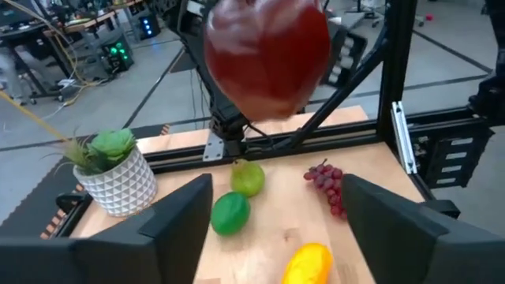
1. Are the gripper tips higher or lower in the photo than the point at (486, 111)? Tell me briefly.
The gripper tips are lower in the photo.
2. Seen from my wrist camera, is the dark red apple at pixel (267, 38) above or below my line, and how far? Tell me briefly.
Offset is 6.2 cm up.
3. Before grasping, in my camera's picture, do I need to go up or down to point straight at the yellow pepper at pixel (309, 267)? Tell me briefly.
Move down in the image.
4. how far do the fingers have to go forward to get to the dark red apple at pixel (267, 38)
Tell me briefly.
About 4.2 cm.
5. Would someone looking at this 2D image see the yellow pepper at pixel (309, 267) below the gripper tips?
Yes.
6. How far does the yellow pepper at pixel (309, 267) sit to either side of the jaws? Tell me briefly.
6.6 cm right, more or less.
